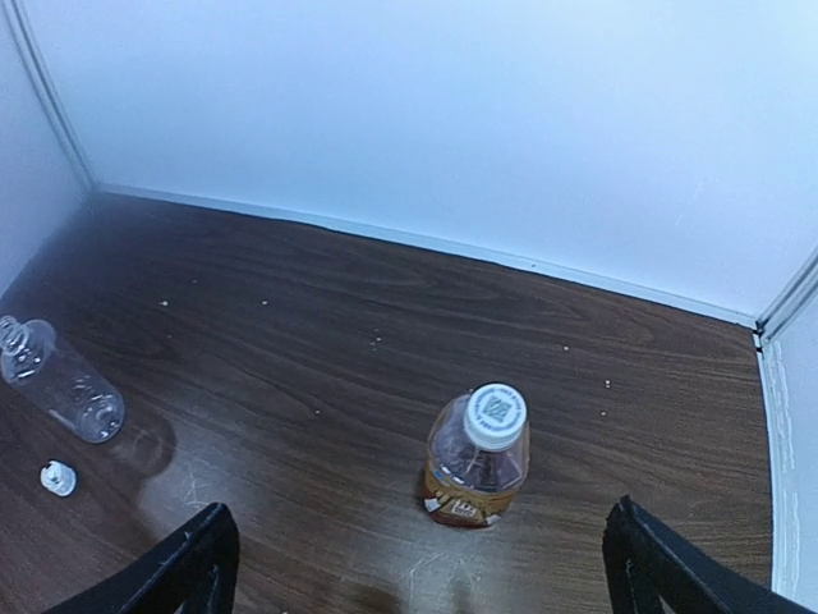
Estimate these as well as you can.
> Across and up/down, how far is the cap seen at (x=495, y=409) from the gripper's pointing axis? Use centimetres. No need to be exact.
4 right; 4 down
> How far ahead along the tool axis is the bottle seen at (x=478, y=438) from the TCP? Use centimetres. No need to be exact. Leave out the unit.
10
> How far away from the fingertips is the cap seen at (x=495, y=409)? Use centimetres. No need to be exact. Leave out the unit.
12
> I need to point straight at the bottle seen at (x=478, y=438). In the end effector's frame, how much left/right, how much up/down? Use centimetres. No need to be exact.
3 right; 6 down
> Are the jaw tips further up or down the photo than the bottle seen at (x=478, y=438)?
down
